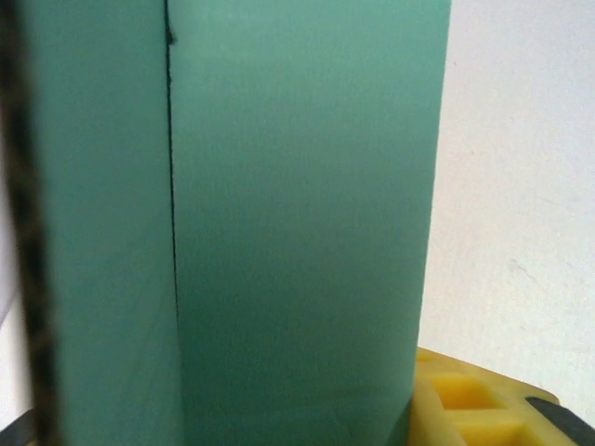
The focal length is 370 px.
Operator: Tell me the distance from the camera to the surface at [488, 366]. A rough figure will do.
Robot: 185 millimetres
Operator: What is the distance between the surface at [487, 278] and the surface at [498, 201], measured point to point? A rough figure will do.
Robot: 46 millimetres
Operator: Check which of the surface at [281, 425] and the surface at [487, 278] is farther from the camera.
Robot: the surface at [487, 278]
